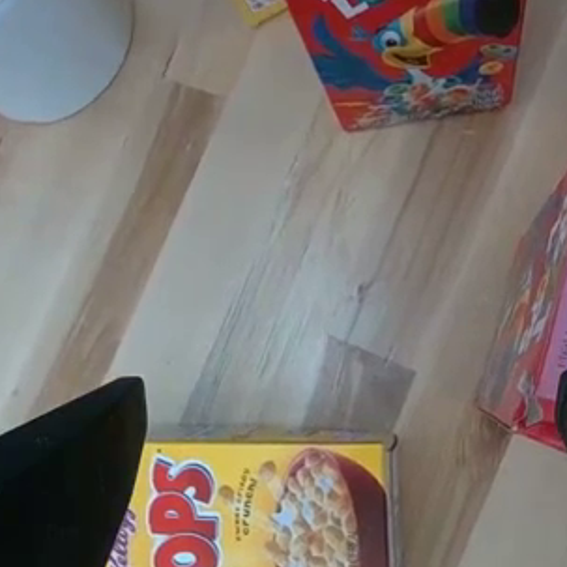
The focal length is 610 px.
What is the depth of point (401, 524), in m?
0.246
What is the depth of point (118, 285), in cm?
29.1
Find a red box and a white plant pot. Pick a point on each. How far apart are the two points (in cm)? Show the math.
Red box: pixel (407, 19), depth ≈ 19.4 cm
White plant pot: pixel (32, 58), depth ≈ 26.8 cm
Offset in the image plane ≈ 15.4 cm
Depth offset = 26.8 − 19.4 = 7.4 cm
Total distance = √(offset in the image plane² + depth offset²) = √(15.4² + 7.4²) = 17.1 cm
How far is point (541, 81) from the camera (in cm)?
26.4
